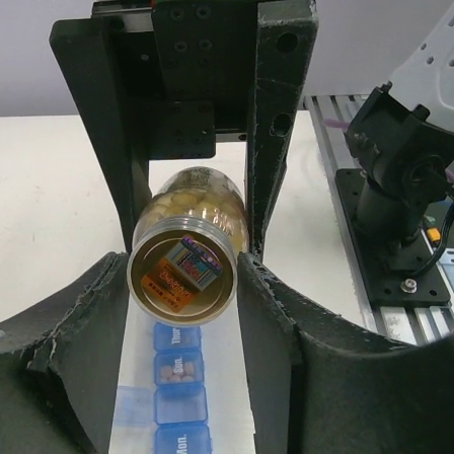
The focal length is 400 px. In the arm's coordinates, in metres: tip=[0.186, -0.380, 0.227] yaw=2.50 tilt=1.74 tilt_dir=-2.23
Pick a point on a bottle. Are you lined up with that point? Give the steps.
Bottle: at (192, 233)
Where the gripper would land if lowered vertically: (182, 262)
Error right in the picture ≈ 0.005 m
Error up in the picture ≈ 0.000 m
Picture right, in the arm's axes = (cos(yaw), sin(yaw)) = (cos(2.50), sin(2.50)) = (-0.801, 0.598)
Picture up, in the arm's axes = (-sin(yaw), cos(yaw)) = (-0.598, -0.801)
Move = error right × picture right + error up × picture up = 0.005 × (-0.801, 0.598) + 0.000 × (-0.598, -0.801) = (-0.004, 0.003) m
Goal = tip + move = (0.186, -0.380) + (-0.004, 0.003) = (0.182, -0.377) m
Length of the move = √((-0.004)² + 0.003²) = 0.005 m
Lined up (within 0.02 m)? 0.005 < 0.02, so yes
